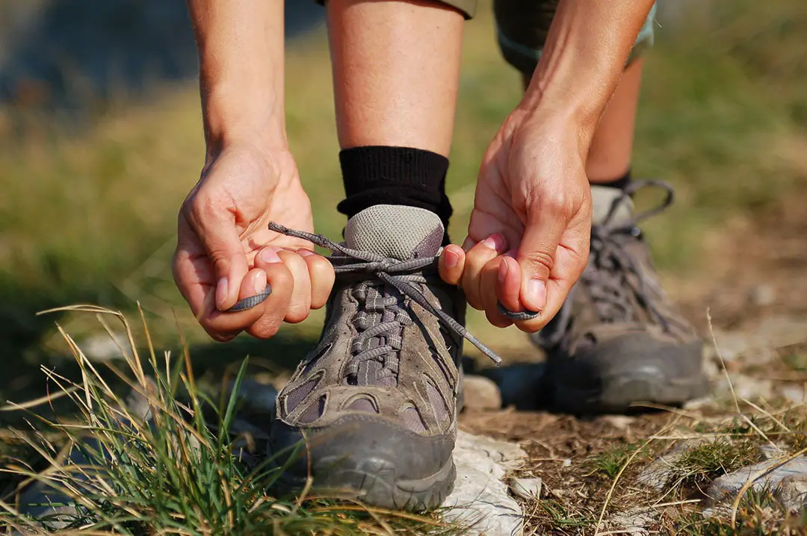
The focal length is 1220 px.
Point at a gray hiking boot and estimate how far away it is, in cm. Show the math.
Pixel: (379, 369)
Endpoints: (364, 499), (400, 207)
Span in pixels = √((400 − 364)² + (499 − 207)²) = 294 px
True span ≈ 18.2 cm
Distance = focal length × true span ÷ span in pixels = 1220 × 18.2 ÷ 294 = 75.5 cm
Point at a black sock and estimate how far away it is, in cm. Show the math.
Pixel: (394, 180)
Endpoints: (342, 172), (444, 187)
Span in pixels = √((444 − 342)² + (187 − 172)²) = 103 px
True span ≈ 7.0 cm
Distance = focal length × true span ÷ span in pixels = 1220 × 7.0 ÷ 103 = 82.9 cm
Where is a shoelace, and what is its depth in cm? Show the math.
Pixel: (385, 275)
Endpoints: (269, 226), (498, 357)
Span in pixels = √((498 − 269)² + (357 − 226)²) = 264 px
True span ≈ 17.1 cm
Distance = focal length × true span ÷ span in pixels = 1220 × 17.1 ÷ 264 = 79.0 cm
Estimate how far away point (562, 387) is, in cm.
91.8
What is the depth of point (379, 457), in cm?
67.8
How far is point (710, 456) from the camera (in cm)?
75.7
